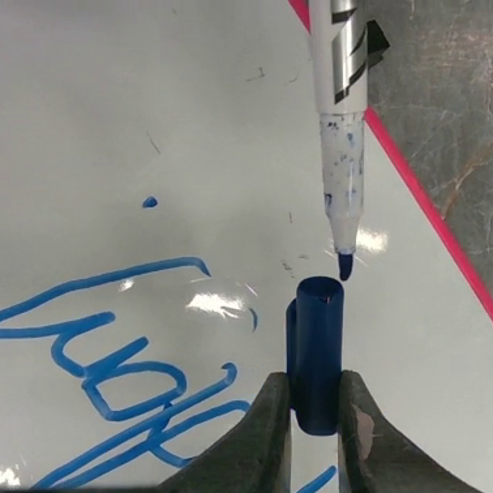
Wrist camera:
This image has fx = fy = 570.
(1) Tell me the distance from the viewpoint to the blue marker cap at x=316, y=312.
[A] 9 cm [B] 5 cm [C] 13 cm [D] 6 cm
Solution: C
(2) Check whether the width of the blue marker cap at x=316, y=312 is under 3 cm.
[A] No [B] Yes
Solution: B
